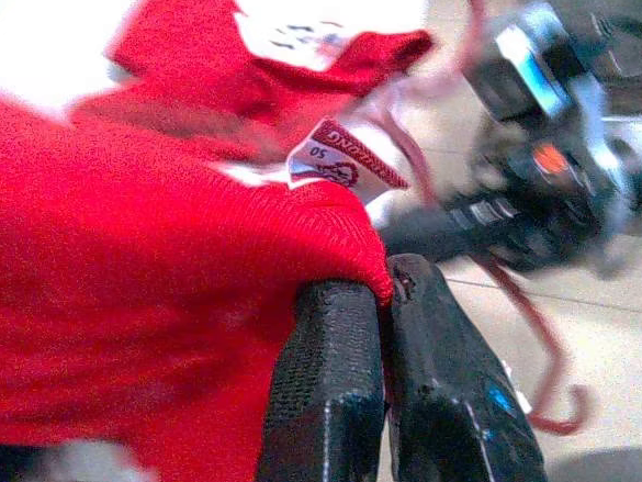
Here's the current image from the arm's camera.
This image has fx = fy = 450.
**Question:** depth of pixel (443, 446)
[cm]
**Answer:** Depth: 6cm.

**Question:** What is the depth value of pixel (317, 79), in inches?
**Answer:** 18in, roughly.

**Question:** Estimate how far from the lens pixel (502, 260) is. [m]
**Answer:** The camera is 0.21m from pixel (502, 260).

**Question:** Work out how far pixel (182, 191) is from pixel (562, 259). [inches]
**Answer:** It's about 8in.

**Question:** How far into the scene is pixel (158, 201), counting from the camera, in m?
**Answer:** Approximately 0.08m.

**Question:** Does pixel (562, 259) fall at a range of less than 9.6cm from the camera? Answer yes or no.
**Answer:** No.

